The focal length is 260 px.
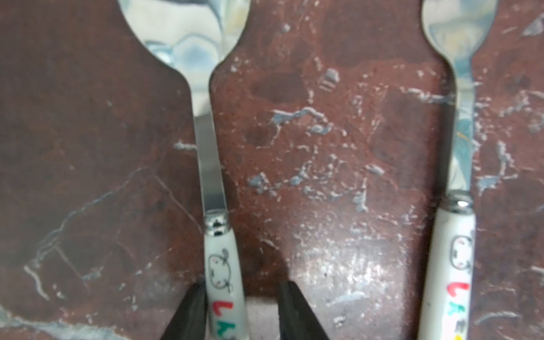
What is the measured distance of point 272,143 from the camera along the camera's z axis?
0.088 meters

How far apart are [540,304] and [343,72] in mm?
120

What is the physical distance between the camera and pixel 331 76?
8.4cm

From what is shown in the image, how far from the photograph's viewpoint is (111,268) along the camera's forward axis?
91 millimetres

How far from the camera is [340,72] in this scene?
0.084 metres

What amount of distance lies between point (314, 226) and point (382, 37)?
63 mm

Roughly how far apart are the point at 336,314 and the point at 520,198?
0.255 ft

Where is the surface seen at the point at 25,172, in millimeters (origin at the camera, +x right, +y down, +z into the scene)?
(-83, 1, 78)

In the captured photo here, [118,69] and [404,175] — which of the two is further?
[404,175]

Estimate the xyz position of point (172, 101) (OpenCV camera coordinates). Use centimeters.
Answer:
(-3.2, -2.1, 7.9)

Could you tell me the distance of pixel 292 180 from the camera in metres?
0.092

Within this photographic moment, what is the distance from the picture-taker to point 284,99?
0.276 feet

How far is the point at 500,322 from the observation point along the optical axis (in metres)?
0.121

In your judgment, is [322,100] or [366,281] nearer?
[322,100]

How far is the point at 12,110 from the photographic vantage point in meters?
0.073

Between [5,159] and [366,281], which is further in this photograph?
[366,281]

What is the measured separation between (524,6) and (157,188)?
0.131 metres
